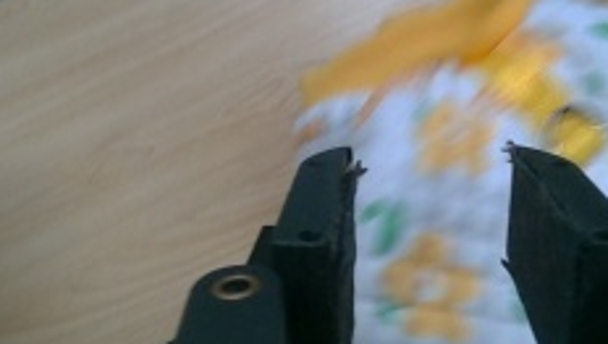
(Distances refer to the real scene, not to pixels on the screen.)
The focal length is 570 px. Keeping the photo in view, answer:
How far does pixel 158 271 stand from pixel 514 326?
5.65 inches

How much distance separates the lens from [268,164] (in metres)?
0.269

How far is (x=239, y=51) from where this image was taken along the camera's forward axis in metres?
0.324

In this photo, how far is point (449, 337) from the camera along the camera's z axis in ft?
0.586

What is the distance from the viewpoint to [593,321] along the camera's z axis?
0.231 ft

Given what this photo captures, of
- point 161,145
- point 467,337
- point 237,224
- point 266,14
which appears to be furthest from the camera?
point 266,14

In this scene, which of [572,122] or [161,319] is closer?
[572,122]

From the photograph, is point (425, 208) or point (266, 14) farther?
point (266, 14)

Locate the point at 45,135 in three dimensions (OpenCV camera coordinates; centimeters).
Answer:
(-12.9, -1.9, 30.6)

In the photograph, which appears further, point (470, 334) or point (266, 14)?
point (266, 14)

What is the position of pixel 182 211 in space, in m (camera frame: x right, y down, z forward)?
(-0.053, 0.017, 0.261)

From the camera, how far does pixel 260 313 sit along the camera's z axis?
0.065 m

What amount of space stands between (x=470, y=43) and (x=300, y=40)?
11.4 cm

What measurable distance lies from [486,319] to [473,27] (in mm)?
126

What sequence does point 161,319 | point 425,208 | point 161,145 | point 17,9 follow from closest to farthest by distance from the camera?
point 425,208 → point 161,319 → point 161,145 → point 17,9

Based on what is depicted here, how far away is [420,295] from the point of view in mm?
189

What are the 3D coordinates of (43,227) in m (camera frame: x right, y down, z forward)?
(-0.114, 0.024, 0.268)

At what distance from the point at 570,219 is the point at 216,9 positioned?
31.0cm

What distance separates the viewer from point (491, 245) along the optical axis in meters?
0.191

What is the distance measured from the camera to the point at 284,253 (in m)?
0.074

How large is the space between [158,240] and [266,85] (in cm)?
9.9

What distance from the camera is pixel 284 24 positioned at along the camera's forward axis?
33.2cm

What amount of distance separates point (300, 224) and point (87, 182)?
22.6cm
